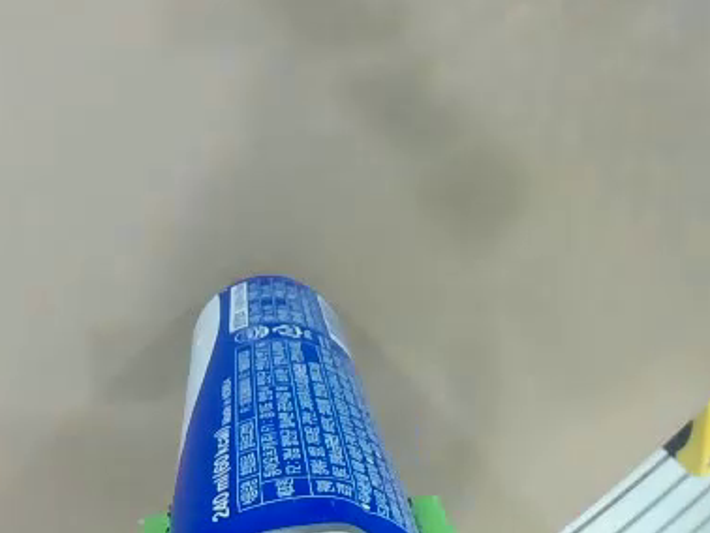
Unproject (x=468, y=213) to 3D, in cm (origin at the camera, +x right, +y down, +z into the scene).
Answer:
(4.2, -2.0, 24.7)

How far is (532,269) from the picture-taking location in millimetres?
256

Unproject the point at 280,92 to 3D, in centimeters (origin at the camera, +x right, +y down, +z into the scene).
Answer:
(-2.4, -5.9, 22.6)

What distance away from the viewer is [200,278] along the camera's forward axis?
0.235 metres

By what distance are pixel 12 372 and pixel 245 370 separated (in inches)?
4.89

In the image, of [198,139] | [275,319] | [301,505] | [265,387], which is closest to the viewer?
[301,505]

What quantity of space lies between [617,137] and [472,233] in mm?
71

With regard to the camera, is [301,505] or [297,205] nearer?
[301,505]

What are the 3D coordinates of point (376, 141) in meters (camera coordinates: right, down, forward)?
(0.008, -0.043, 0.236)

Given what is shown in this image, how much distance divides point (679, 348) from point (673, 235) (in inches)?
1.97

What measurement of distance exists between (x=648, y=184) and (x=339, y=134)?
0.414 feet

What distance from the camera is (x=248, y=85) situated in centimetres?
22.4

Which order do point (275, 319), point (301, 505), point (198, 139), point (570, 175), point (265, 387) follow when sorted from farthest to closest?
point (570, 175), point (198, 139), point (275, 319), point (265, 387), point (301, 505)

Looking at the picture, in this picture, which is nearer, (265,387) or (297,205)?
(265,387)

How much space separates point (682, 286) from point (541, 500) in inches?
4.35

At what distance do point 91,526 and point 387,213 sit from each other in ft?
0.563

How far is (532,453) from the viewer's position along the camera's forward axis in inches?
10.80

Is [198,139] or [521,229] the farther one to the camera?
[521,229]

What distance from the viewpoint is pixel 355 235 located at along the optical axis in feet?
0.793

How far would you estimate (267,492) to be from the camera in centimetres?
11.0

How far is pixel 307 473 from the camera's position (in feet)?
0.377

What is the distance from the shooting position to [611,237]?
0.850 feet

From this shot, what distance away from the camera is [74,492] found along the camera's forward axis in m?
0.244
